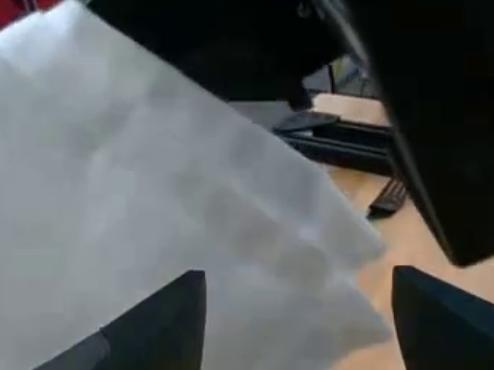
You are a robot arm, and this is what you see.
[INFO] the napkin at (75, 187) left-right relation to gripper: Left.
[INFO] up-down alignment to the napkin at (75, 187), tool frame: Up: 0.9 inches.
